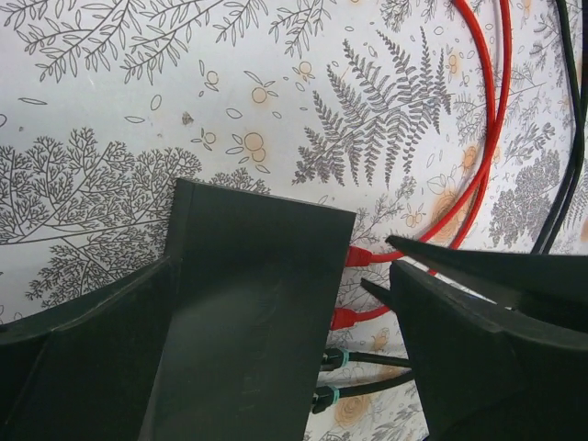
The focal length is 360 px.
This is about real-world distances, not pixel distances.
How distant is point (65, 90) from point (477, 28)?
28.4 cm

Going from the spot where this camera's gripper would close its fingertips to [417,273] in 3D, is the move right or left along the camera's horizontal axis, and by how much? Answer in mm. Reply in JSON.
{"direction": "right", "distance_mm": 47}

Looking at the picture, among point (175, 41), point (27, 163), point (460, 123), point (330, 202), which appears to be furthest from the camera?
point (460, 123)

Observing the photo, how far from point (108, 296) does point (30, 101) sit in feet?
0.295

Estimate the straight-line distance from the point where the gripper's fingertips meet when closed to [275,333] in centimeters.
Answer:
6.0

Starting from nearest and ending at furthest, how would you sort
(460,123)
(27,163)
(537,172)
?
(27,163)
(460,123)
(537,172)

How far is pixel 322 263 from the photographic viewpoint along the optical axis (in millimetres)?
202

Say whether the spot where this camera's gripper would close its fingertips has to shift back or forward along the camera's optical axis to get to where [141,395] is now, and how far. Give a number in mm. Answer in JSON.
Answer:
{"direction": "back", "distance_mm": 35}

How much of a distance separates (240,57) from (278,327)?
14.0cm

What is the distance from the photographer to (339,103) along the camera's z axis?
0.218 meters

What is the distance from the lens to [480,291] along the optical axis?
0.571ft

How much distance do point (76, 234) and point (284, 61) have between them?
0.133 metres

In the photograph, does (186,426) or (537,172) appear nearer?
(186,426)

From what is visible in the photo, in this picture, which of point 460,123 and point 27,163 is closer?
point 27,163

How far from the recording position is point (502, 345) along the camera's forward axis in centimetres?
7.3

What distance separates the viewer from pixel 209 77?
0.172 meters

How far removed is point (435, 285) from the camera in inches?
4.39

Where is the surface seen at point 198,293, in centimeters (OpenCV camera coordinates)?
(-4.0, 3.2, 16.4)

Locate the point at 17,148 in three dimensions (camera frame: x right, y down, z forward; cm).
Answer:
(-10.3, -2.9, 13.6)

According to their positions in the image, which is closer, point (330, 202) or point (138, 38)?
point (138, 38)

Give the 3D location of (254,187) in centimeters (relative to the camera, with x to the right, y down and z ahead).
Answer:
(-1.7, -2.0, 19.8)

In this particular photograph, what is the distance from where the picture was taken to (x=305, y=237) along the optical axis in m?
0.192

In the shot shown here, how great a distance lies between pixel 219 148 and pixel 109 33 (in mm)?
66

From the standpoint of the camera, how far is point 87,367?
0.083 m

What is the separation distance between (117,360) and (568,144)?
0.513 m

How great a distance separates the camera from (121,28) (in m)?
0.147

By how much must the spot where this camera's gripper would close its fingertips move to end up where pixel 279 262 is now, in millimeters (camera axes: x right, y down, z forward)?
(-2, 2, 36)
